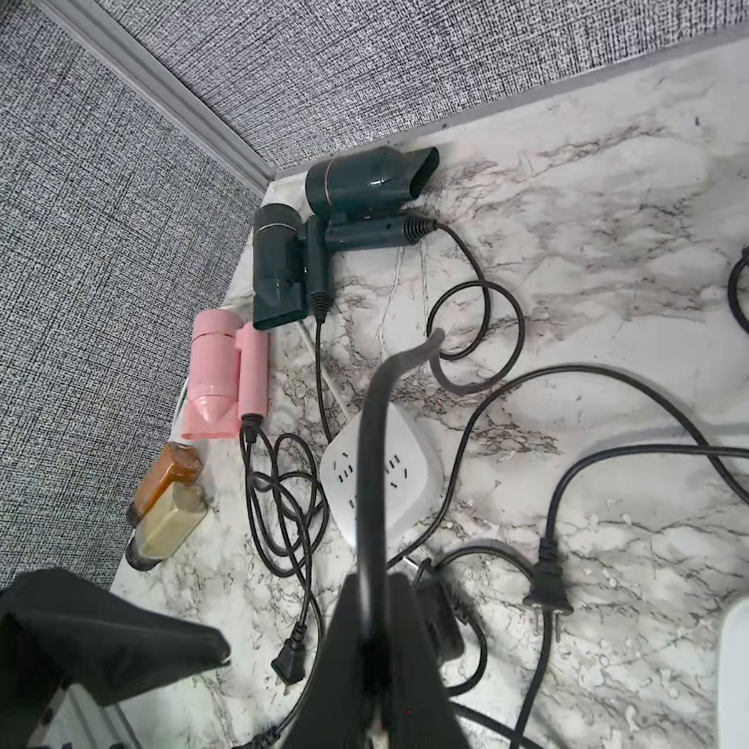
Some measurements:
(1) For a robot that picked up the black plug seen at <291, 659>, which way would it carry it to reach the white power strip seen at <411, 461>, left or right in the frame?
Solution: right
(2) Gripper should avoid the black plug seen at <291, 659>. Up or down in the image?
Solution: up
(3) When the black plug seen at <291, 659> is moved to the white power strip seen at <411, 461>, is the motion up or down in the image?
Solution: up
